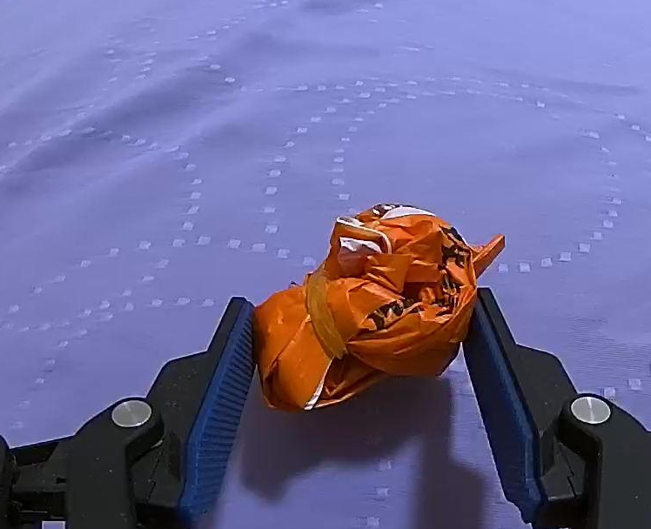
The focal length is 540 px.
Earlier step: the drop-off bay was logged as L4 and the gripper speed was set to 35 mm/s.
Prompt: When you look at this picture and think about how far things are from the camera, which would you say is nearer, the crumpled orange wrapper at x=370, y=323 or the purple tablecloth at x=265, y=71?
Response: crumpled orange wrapper

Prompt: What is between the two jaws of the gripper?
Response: A crumpled orange wrapper is between the two jaws.

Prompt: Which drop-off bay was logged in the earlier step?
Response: The drop-off bay was logged as L4.

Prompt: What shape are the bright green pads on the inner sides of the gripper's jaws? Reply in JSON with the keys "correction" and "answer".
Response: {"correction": "The pads are blue, not green.", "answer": "long and flat, with ridges"}

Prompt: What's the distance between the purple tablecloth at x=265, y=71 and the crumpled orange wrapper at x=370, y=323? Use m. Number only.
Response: 0.149

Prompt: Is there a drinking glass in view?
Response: No, there isn't one.

